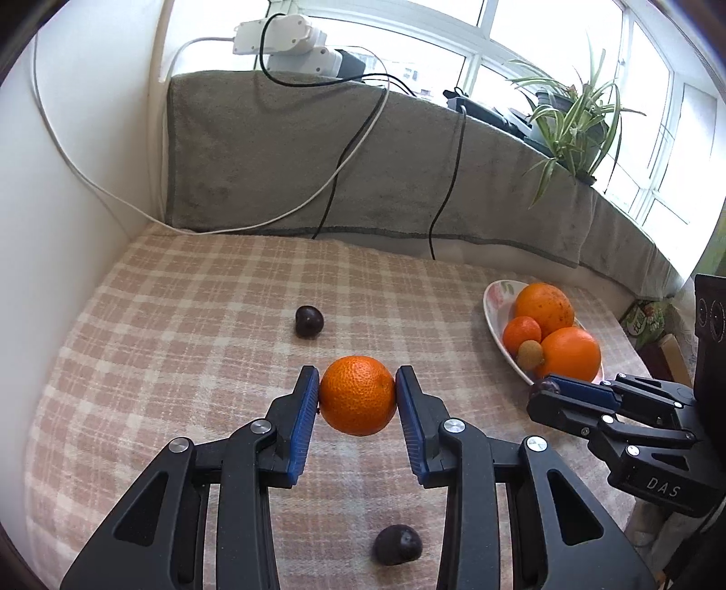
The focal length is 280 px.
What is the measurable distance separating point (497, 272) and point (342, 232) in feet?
0.786

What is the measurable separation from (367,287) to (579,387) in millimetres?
218

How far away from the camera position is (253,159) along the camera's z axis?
0.276 metres

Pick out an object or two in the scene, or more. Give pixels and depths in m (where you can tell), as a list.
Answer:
- white wall [76, 150]
- tangerine [358, 394]: 0.109 m
- plate [492, 309]: 0.265 m
- potted plant [576, 118]
- grey towel [282, 150]: 0.273 m

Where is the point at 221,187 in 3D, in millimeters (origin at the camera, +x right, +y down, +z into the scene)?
(-167, -141, 293)

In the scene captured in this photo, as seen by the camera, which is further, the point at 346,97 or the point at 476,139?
the point at 476,139

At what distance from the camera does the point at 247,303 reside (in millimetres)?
234

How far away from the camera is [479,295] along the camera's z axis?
33.0 centimetres

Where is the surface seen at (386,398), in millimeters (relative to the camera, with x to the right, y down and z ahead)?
(12, 41, 113)

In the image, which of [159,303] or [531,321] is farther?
[531,321]

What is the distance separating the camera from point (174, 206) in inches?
11.52

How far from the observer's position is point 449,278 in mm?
340

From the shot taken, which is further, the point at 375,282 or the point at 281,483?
the point at 375,282

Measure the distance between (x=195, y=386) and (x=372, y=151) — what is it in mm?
291

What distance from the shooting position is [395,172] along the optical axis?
30.6cm

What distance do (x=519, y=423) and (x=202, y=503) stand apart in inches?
9.31

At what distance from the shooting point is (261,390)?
0.178 meters

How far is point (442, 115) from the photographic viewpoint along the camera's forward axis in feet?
0.849
